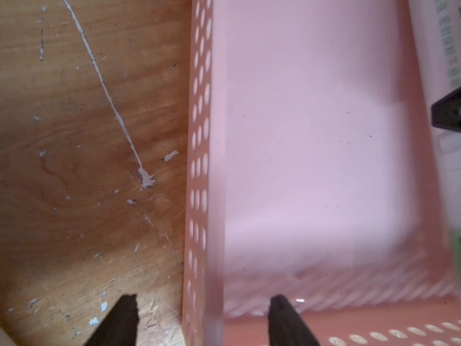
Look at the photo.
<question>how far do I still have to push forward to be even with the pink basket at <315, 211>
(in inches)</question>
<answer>3.3</answer>
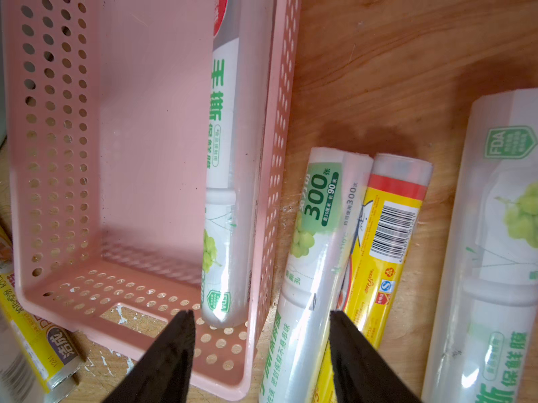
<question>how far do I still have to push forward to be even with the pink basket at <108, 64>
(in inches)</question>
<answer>9.4</answer>
